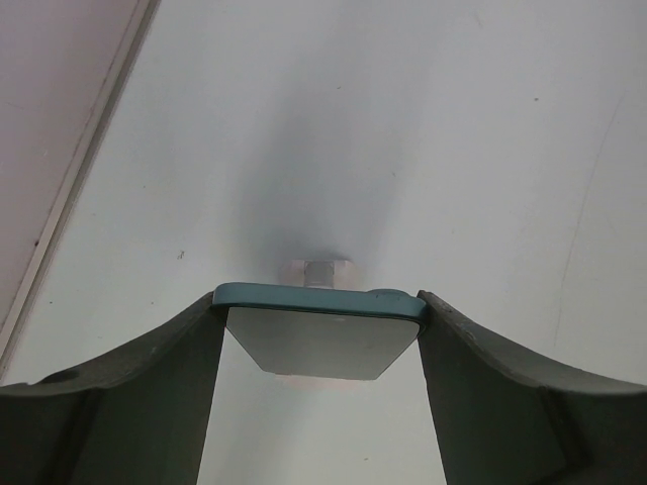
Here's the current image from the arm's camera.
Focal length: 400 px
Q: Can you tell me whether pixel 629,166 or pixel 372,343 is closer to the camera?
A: pixel 372,343
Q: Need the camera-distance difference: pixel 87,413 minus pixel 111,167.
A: -28.9 cm
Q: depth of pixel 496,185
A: 35.2 cm
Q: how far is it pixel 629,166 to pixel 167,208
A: 41.7 cm
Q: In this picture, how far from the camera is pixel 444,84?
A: 35.5 cm
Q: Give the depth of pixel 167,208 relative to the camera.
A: 35.0 cm
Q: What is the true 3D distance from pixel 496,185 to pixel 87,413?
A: 35.6 cm
